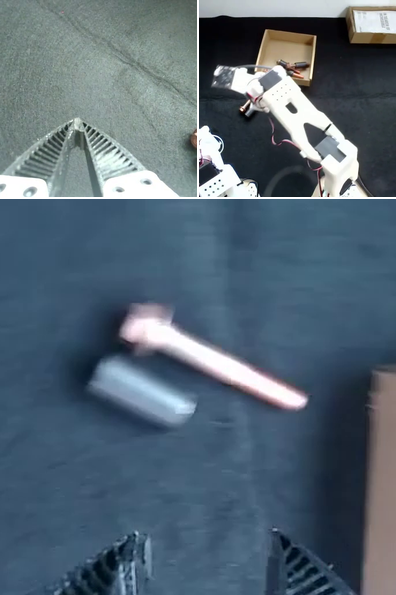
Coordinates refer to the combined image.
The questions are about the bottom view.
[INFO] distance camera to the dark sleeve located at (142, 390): 7.7 inches.
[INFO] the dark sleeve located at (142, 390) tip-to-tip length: 1.6 inches.
